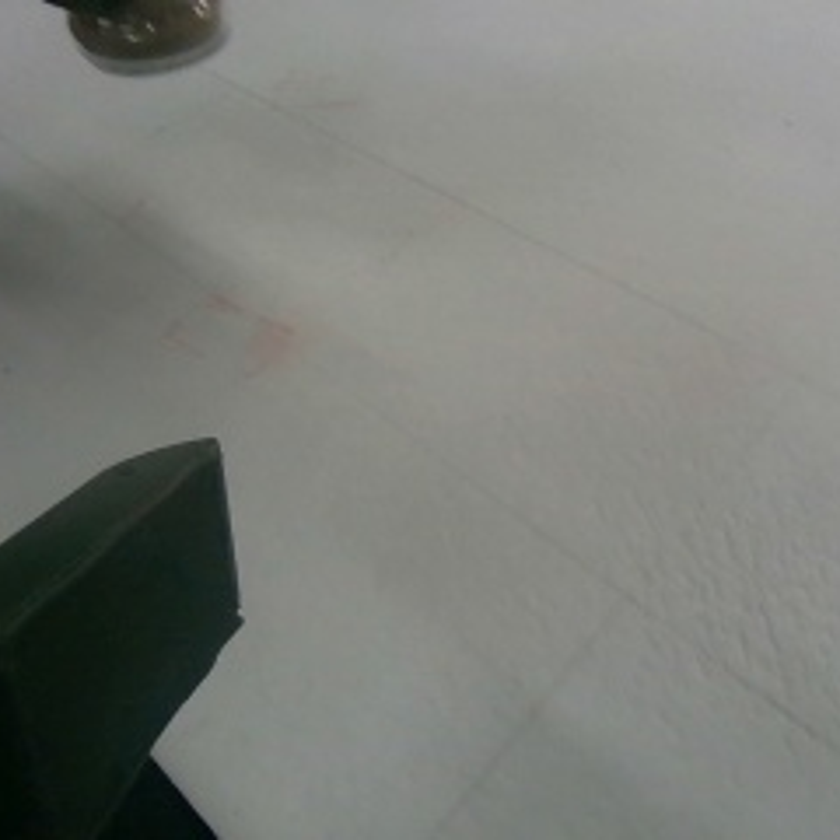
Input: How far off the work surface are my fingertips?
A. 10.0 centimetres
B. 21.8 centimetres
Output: A
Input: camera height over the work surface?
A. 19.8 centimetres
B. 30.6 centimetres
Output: A
